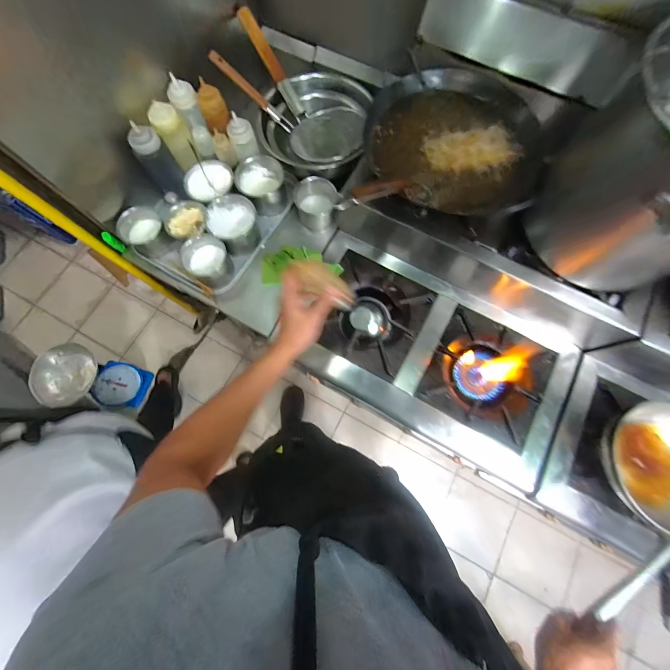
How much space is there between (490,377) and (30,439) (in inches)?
39.51

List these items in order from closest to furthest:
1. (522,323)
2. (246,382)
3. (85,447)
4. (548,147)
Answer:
(246,382)
(85,447)
(548,147)
(522,323)

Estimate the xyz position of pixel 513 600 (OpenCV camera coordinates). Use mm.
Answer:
(753, 1120, 1223)

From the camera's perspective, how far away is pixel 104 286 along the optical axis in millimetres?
1641

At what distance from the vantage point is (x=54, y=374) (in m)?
1.197

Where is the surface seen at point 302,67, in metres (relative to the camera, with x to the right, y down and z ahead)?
(-0.097, -0.791, 0.855)

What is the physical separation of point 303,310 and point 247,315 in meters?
0.454

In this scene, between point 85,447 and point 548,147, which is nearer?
point 85,447

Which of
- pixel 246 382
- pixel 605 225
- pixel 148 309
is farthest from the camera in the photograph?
pixel 148 309

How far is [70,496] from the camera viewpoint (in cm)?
44.5

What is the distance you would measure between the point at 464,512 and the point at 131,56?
1976mm

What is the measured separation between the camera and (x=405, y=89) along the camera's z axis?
68.6 cm

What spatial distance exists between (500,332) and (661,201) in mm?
405

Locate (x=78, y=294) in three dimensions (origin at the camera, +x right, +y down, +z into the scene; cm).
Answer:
(-143.5, -22.4, 161.7)

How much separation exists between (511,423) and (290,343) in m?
0.618

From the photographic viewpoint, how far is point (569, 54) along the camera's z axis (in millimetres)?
684

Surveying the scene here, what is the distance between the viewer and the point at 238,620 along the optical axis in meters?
0.149

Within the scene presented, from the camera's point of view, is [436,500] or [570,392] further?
[436,500]

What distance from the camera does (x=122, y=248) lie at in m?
0.875

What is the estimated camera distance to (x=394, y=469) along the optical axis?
1416mm

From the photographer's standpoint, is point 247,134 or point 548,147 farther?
point 247,134

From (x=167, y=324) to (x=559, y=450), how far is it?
5.675 ft

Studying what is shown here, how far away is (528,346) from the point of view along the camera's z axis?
76.7 cm
